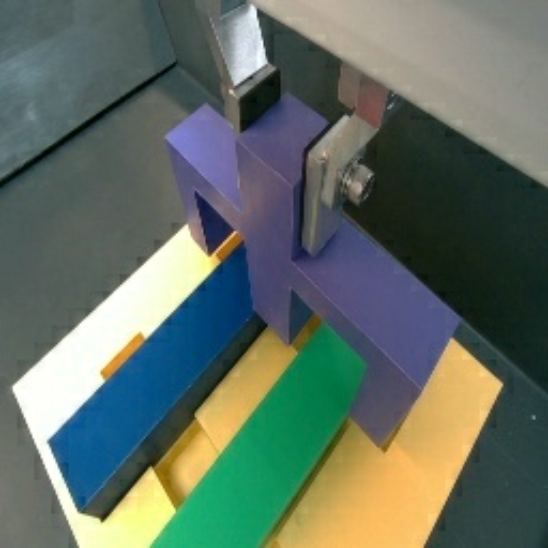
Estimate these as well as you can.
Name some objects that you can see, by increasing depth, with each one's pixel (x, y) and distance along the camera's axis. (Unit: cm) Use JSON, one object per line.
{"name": "green block", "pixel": [242, 495], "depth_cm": 16.8}
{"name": "blue block", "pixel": [138, 414], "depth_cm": 18.6}
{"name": "yellow board", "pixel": [144, 512], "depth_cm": 18.9}
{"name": "yellow board", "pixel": [360, 495], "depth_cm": 19.0}
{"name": "yellow board", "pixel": [247, 384], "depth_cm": 21.8}
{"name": "yellow board", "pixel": [191, 457], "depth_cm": 22.4}
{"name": "yellow board", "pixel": [311, 326], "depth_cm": 23.8}

